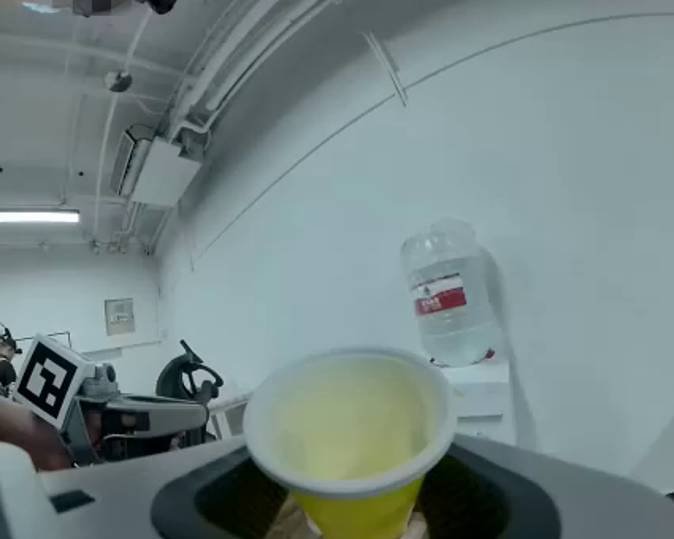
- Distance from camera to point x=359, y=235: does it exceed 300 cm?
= No.
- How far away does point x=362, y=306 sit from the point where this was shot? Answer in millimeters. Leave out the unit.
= 1082
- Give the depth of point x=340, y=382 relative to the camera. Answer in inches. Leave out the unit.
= 3.8
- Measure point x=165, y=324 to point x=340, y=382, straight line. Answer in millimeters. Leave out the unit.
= 3598
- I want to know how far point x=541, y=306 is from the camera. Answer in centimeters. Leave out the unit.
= 64.4
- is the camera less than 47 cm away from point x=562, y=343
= No.
